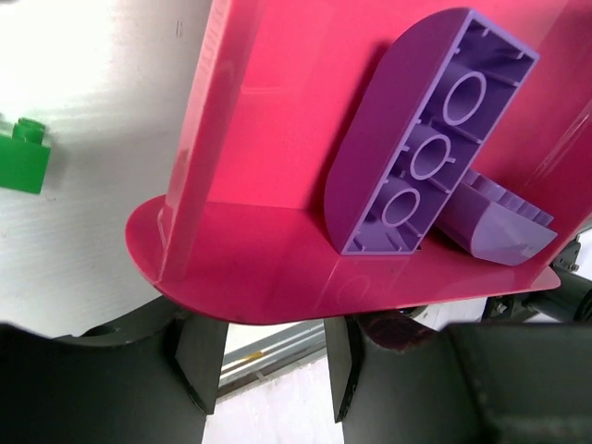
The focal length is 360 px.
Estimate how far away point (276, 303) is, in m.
0.076
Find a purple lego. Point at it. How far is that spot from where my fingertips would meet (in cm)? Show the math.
Where the fingertips would meet: pixel (275, 266), depth ≈ 14.9 cm
Purple lego: pixel (435, 101), depth ≈ 9.0 cm
Forward = object depth - fingertip depth = 9.0 - 14.9 = -5.9 cm
Right of the fingertips ≈ 4.2 cm
Down from the fingertips ≈ -4.8 cm
Straight-line distance = √(forward² + right² + down²) = √((-5.9)² + 4.2² + (-4.8)²) = 8.7 cm
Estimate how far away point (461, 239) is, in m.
0.126
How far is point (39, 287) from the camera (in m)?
0.178
